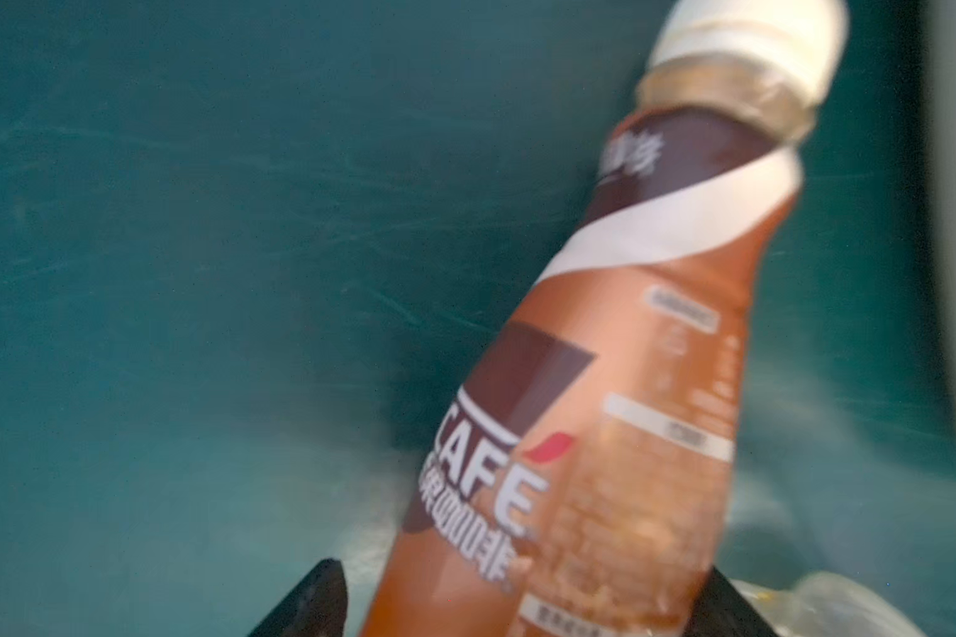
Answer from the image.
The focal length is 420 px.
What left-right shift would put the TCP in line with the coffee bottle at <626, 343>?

Roughly 0.022 meters to the right for the coffee bottle at <626, 343>.

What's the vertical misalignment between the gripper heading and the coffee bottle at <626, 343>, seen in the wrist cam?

Just 0.053 meters up.

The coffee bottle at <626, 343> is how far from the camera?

It's about 0.071 meters away.

